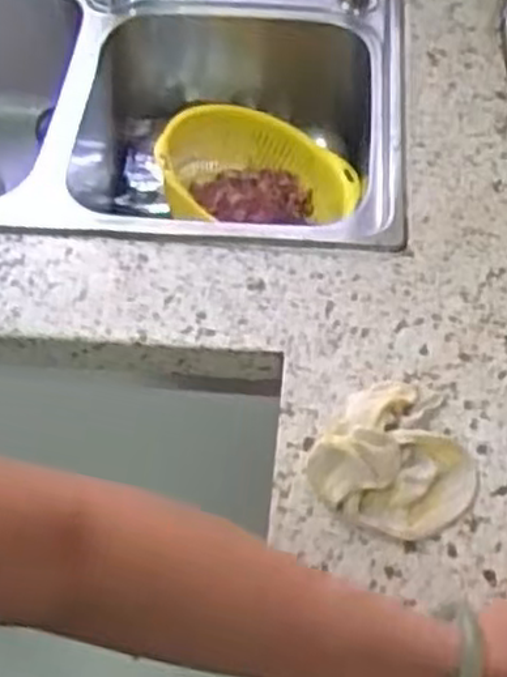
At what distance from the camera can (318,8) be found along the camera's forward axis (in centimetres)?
95.5

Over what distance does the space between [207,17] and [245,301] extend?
393 mm

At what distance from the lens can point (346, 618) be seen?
0.46m

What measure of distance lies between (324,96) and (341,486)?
0.54m

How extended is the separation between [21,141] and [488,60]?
1.968ft

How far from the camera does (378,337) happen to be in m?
0.74

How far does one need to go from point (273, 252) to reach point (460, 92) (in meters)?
0.28

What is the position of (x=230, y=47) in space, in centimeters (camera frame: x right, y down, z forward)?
(-2.6, -33.9, 100.3)

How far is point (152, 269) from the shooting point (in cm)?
78.1

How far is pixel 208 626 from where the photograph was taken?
0.46 metres

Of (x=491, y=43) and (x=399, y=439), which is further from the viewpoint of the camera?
(x=491, y=43)

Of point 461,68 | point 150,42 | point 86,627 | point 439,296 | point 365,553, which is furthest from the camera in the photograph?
point 150,42

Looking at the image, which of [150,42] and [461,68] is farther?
[150,42]

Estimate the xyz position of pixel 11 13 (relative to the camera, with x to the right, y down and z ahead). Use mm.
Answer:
(-284, -382, 1020)

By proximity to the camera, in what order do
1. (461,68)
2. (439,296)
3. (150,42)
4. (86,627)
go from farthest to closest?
(150,42), (461,68), (439,296), (86,627)

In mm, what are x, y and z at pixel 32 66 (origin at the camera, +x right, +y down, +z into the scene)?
(-271, -335, 1069)

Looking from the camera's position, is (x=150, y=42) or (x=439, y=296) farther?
(x=150, y=42)

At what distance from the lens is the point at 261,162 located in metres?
0.99

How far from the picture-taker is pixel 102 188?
1040mm

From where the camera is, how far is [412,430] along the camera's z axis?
2.215ft

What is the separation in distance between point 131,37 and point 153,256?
37.1 centimetres

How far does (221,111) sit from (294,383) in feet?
1.26

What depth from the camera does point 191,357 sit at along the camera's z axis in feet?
2.48
